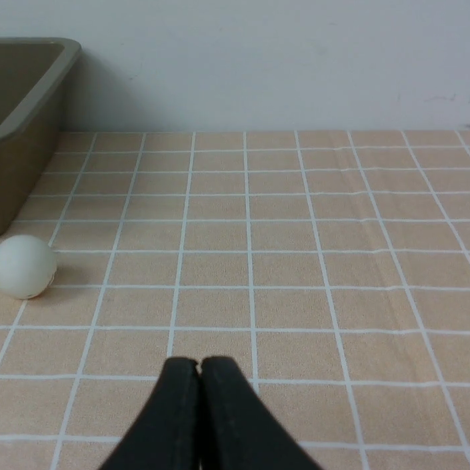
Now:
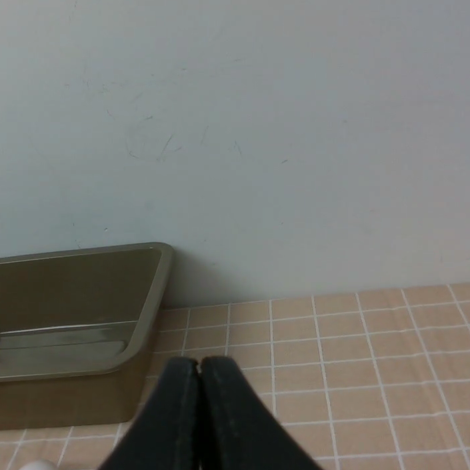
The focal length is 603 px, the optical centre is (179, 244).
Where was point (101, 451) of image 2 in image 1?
out of view
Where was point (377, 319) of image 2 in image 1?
[317, 158]
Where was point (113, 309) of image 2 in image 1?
[0, 122]
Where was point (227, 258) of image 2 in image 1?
[148, 72]
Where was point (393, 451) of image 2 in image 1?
[321, 286]
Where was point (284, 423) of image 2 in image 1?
[193, 251]
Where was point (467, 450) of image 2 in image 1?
[409, 289]
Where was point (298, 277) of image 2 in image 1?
[230, 107]
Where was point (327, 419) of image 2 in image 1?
[245, 250]
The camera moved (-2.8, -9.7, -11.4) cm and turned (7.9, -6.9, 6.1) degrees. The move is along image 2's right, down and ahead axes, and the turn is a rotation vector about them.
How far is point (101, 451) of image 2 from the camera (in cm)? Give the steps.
In image 1: out of view, so can't triangulate
Estimated depth ≈ 54.0 cm
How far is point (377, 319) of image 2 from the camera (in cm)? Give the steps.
In image 1: (317, 158)
Lens distortion: small
Corrected for the turn = (317, 158) rotated by (-7.9, 6.9, -6.1) degrees = (388, 222)
Parallax in y = 222 - 319 = -97 px
Pixels from centre = 222 - 244 = -22 px
Depth = (focal length × move down - pixels from centre × move ahead) / parallax = (603 × (-9.7) - (-22) × (-11.4)) / (-97) = (-5849.1 - 250.8) / (-97) = -6099.9 / (-97) = 62.9 cm
